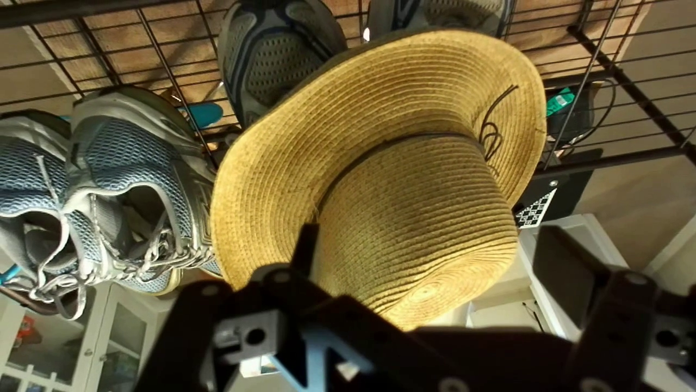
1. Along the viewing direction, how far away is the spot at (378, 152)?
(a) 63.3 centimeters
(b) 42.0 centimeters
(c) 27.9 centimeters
(c) 27.9 centimeters
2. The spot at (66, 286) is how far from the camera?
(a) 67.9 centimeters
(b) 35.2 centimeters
(b) 35.2 centimeters
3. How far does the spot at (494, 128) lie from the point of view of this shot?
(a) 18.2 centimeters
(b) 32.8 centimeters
(b) 32.8 centimeters
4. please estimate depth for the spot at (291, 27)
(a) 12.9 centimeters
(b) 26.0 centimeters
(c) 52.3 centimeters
(b) 26.0 centimeters
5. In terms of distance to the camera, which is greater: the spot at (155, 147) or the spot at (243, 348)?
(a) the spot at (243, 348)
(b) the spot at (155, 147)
(b) the spot at (155, 147)
